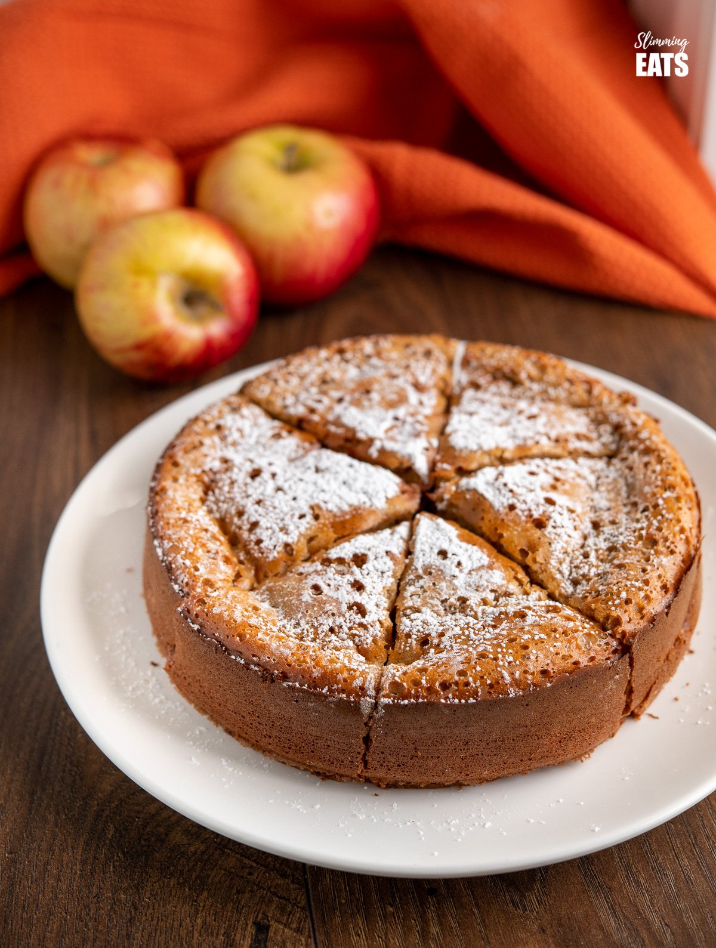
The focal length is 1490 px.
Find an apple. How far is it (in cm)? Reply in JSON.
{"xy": [168, 295], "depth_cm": 65.5}
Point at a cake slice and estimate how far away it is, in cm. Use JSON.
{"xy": [601, 539], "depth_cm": 52.5}
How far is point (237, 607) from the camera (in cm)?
49.9
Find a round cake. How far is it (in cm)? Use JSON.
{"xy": [421, 559], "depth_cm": 52.1}
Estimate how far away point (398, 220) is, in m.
0.764
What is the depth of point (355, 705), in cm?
47.3
